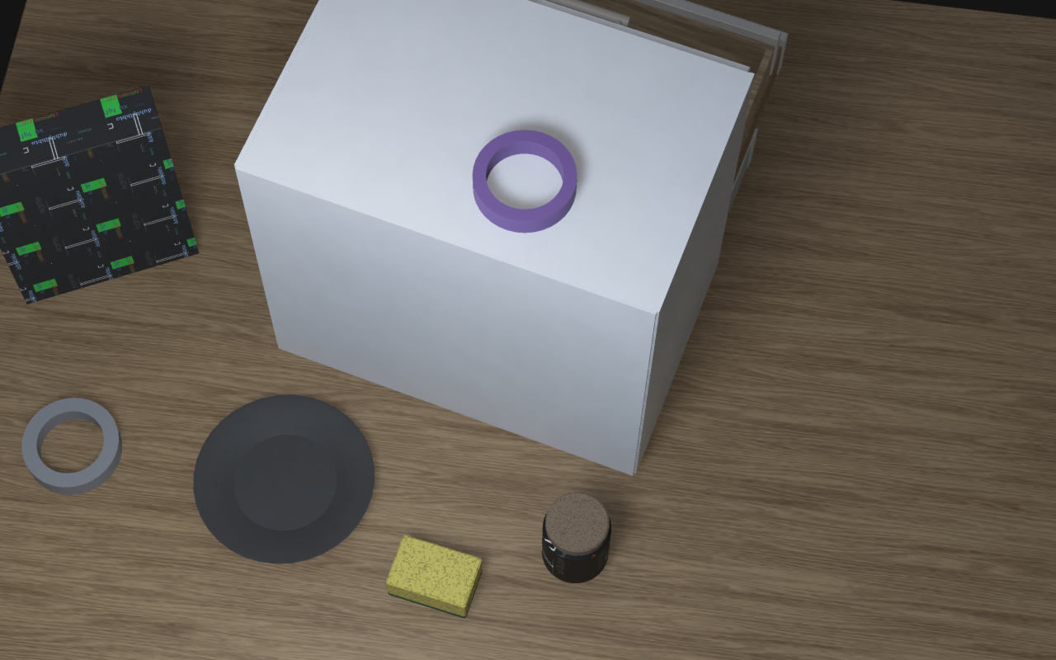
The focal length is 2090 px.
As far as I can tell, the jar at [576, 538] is 2.24 m from the camera.
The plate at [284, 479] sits 2.38 m from the camera.
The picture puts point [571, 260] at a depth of 2.03 m.
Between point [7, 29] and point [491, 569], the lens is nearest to point [491, 569].
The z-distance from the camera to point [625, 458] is 2.35 m.
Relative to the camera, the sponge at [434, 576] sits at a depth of 2.29 m.
